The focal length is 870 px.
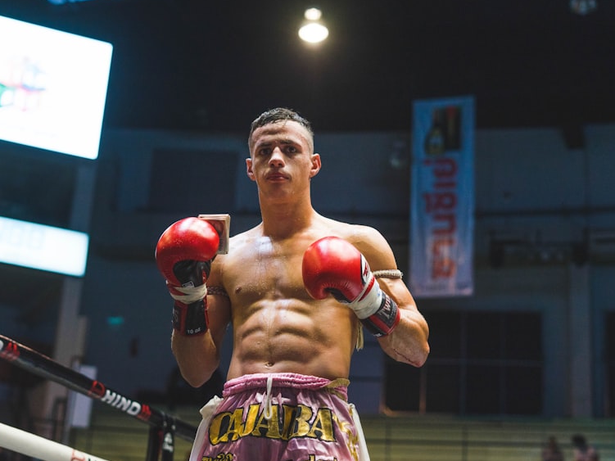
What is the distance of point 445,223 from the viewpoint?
12.4 metres

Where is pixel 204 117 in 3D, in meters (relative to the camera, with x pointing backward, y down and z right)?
(-16.22, -2.11, -1.93)

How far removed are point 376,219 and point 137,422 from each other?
543cm

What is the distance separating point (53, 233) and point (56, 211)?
290cm

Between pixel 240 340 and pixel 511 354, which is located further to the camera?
pixel 511 354

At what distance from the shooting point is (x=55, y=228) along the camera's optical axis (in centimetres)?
1104

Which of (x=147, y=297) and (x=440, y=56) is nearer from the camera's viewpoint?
(x=440, y=56)

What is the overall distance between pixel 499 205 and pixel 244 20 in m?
6.30

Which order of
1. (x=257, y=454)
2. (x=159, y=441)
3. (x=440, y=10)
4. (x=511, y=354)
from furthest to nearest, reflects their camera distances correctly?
(x=511, y=354)
(x=440, y=10)
(x=159, y=441)
(x=257, y=454)

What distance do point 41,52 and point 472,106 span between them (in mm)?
6051

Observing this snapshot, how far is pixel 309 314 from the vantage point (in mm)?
2367

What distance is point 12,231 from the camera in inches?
417

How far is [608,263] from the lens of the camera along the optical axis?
15.0 meters

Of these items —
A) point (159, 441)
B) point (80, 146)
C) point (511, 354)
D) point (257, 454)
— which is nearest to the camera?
point (257, 454)

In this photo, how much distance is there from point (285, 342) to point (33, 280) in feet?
38.7

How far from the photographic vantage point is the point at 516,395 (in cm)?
1449

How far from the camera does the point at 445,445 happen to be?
13.4 metres

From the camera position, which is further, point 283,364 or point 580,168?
point 580,168

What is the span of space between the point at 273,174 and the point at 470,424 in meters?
12.0

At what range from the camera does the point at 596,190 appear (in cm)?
1525

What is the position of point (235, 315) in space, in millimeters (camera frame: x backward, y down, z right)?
(-2504, 245, -207)

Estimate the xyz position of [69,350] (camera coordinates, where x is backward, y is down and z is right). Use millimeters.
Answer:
(-12009, 1669, -3303)

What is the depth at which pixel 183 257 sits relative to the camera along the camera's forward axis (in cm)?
218
